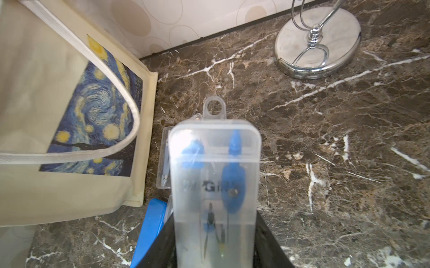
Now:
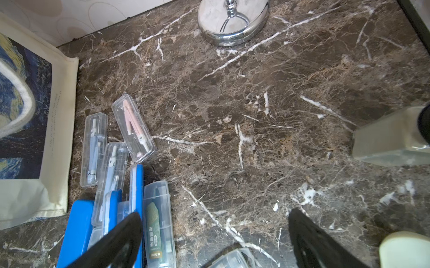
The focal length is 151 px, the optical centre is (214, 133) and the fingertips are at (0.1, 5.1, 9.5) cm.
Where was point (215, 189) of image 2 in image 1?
[279, 224]
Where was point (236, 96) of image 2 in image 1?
[310, 134]
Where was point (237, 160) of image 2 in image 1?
[306, 200]
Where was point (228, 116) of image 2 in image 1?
[299, 153]
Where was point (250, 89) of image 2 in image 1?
[327, 129]
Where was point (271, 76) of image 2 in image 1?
[354, 119]
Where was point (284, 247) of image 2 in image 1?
out of view
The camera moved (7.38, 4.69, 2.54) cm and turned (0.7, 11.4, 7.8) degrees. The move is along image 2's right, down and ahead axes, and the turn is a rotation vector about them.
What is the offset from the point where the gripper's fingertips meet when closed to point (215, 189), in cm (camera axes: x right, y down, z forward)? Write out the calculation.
In image 1: (279, 224)
Lens distortion: small
Corrected for the turn = (279, 224) rotated by (-0.7, -11.4, -7.8) degrees = (257, 213)
Disparity in x = 257 - 215 = 42 px
Pixels from centre = 257 - 214 = 43 px
Depth = (focal length · move right - pixels from centre · move ahead) / disparity = (151 · 7.38 - 43 · 2.54) / 42 = (1114.38 - 109.22) / 42 = 1005.16 / 42 = 23.9 cm
Right of the camera ≈ 0.2 cm
Down from the camera ≈ 8.4 cm
From the fingertips = (right, down, depth) - fingertips = (0.2, 8.4, 23.9) - (0.1, 5.1, 9.5) = (0.1, 3.3, 14.4) cm
Is that point where the fingertips would close? no
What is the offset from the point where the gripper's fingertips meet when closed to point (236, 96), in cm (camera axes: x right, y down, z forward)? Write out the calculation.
In image 1: (310, 134)
Lens distortion: small
Corrected for the turn = (310, 134) rotated by (-0.7, -11.4, -7.8) degrees = (272, 126)
Disparity in x = 272 - 236 = 36 px
Pixels from centre = 272 - 214 = 58 px
Depth = (focal length · move right - pixels from centre · move ahead) / disparity = (151 · 7.38 - 58 · 2.54) / 36 = (1114.38 - 147.32) / 36 = 967.06 / 36 = 26.9 cm
Right of the camera ≈ 4.0 cm
Down from the camera ≈ -6.1 cm
From the fingertips = (right, down, depth) - fingertips = (4.0, -6.1, 26.9) - (0.1, 5.1, 9.5) = (3.9, -11.2, 17.4) cm
Is that point where the fingertips would close? no
